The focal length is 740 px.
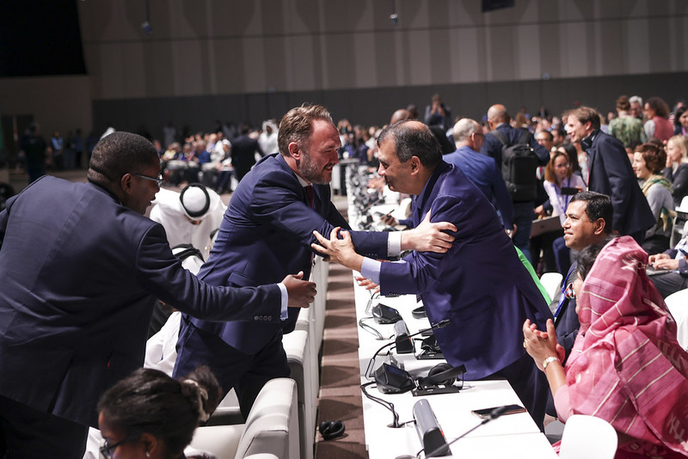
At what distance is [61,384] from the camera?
2.04 metres

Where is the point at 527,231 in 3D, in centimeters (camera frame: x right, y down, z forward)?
(149, 2, 604)

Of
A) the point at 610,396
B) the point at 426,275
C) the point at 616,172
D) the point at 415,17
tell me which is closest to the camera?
the point at 610,396

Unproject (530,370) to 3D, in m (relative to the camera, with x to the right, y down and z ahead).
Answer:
(0.65, 0.49, 2.57)

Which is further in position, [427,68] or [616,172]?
[427,68]

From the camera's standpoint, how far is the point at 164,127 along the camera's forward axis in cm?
2241

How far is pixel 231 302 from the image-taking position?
224 centimetres

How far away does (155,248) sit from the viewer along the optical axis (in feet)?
6.77

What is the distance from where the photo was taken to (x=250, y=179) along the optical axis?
8.63 ft

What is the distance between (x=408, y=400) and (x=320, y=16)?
2072 centimetres

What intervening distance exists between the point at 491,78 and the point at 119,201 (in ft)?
69.7

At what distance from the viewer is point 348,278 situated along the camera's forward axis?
7941mm

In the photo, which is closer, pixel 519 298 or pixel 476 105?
pixel 519 298

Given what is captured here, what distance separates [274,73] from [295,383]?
20283mm

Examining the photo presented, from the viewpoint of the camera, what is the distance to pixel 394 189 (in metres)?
2.66

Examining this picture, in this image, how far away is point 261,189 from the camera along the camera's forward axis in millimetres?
2572

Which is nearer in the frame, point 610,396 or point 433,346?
point 610,396

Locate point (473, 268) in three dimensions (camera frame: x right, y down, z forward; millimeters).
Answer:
(432, 131, 2479)

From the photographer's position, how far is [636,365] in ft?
6.61

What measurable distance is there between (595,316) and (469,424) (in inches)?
18.2

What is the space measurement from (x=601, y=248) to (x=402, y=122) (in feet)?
2.59

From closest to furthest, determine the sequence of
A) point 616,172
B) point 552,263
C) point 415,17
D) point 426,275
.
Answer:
1. point 426,275
2. point 616,172
3. point 552,263
4. point 415,17

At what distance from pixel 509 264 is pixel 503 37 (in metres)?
20.6
